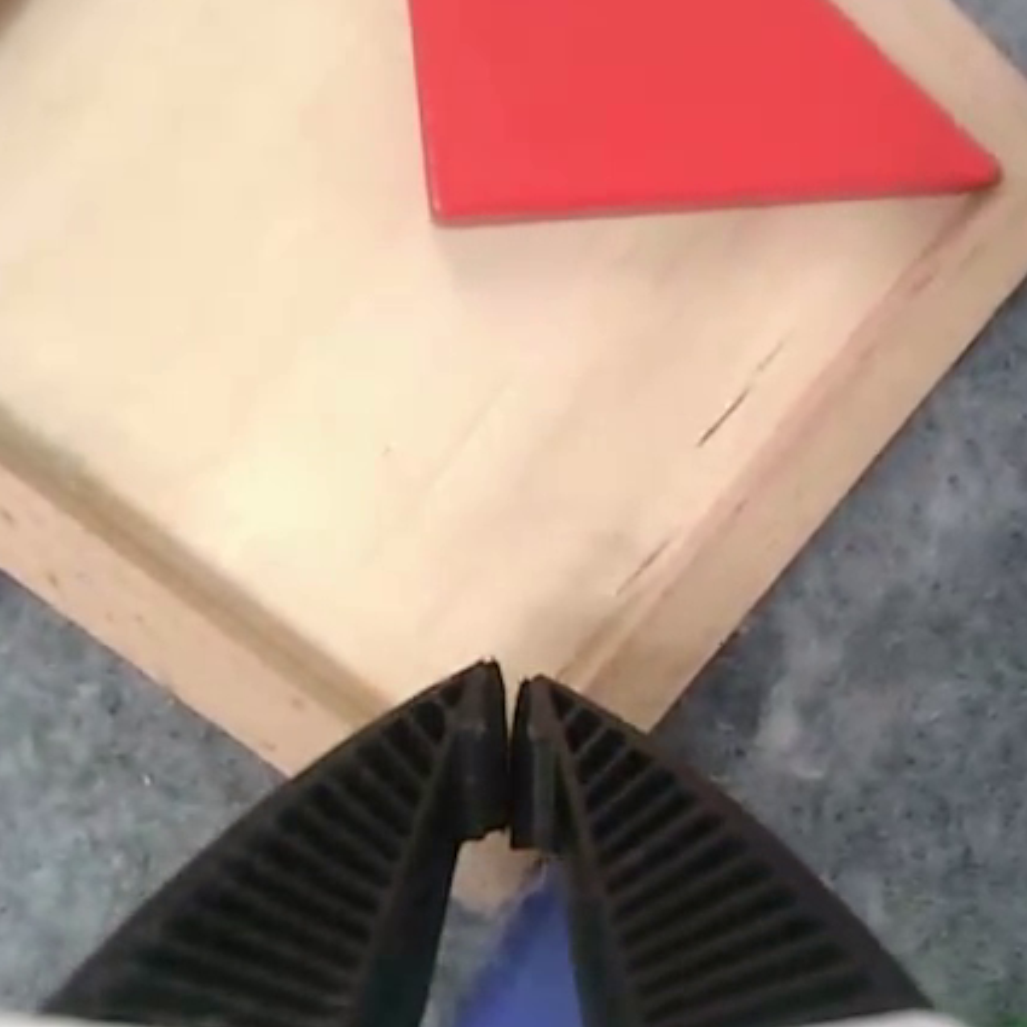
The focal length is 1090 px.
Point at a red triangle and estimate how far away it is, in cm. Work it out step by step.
Pixel: (593, 80)
Edges: (418, 86), (886, 60)
Size in the image = √((886 - 418)² + (86 - 60)²) = 469 px
Real size ≈ 5.5 cm
Depth = focal length × real size / size in the image = 1090 × 5.5 / 469 = 12.8 cm
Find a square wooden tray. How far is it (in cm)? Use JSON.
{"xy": [141, 317], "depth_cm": 13.0}
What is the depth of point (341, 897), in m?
0.092
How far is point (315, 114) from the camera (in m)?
0.130
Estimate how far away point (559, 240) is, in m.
0.135
